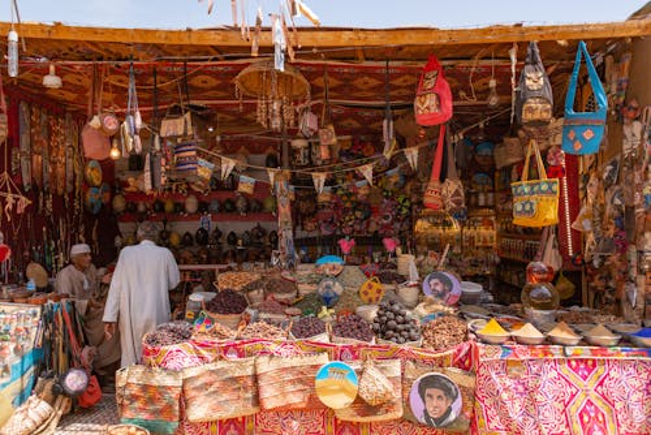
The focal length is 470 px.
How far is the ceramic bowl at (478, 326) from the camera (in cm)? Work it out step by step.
Endpoints: (468, 327), (487, 321)
Actual size ≈ 14.8 cm
Apparent size = √((487 − 468)² + (327 − 321)²) = 20 px
Depth = focal length × actual size / apparent size = 470 × 14.8 / 20 = 347.8 cm
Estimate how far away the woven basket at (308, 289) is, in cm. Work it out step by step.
Endpoints: (297, 289), (317, 287)
Actual size ≈ 18.0 cm
Apparent size = √((317 − 297)² + (289 − 287)²) = 20 px
Depth = focal length × actual size / apparent size = 470 × 18.0 / 20 = 423.0 cm
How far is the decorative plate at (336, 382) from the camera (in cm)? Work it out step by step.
Endpoints: (336, 361), (336, 409)
Actual size ≈ 31.9 cm
Apparent size = 409 − 361 = 48 px
Depth = focal length × actual size / apparent size = 470 × 31.9 / 48 = 312.4 cm
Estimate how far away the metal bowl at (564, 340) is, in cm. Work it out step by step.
Endpoints: (547, 338), (581, 340)
Actual size ≈ 22.6 cm
Apparent size = √((581 − 547)² + (340 − 338)²) = 34 px
Depth = focal length × actual size / apparent size = 470 × 22.6 / 34 = 312.4 cm
